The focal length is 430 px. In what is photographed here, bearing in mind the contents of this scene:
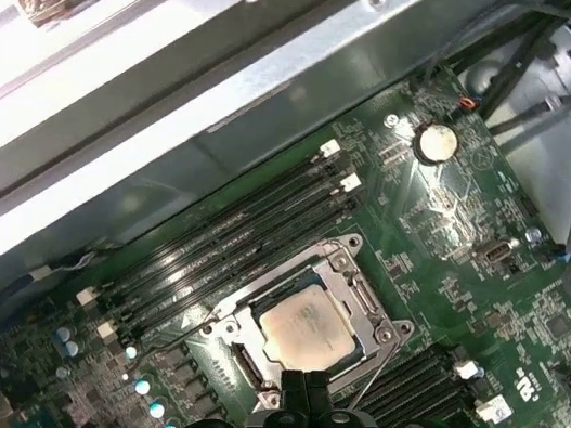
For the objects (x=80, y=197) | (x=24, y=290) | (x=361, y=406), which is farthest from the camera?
(x=361, y=406)

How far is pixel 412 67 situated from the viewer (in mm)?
229

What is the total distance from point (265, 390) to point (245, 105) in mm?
184

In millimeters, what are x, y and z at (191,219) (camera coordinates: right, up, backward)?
(-52, -3, -235)

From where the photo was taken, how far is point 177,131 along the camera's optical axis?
0.290ft

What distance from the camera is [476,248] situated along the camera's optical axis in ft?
0.784

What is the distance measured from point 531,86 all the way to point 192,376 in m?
0.260

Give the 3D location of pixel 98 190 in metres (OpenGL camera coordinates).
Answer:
(-0.039, 0.005, -0.088)

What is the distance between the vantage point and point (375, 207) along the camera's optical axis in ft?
0.781

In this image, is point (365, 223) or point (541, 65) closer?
point (365, 223)

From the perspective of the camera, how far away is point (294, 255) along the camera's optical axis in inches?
9.29

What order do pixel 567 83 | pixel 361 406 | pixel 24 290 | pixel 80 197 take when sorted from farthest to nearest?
pixel 567 83
pixel 361 406
pixel 24 290
pixel 80 197

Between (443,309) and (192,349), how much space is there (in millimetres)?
141

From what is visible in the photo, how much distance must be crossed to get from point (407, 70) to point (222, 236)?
0.134m

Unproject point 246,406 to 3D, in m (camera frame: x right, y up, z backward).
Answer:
(-0.022, -0.107, -0.235)

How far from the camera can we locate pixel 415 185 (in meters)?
0.239

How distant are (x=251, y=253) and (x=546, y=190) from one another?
0.176 meters

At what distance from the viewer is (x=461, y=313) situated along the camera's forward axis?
0.238 meters

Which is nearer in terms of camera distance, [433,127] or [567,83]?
[433,127]

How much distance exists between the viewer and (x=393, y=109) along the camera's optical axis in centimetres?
23.9

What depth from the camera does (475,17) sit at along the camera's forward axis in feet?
0.655

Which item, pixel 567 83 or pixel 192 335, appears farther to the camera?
pixel 567 83

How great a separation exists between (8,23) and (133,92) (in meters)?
0.241
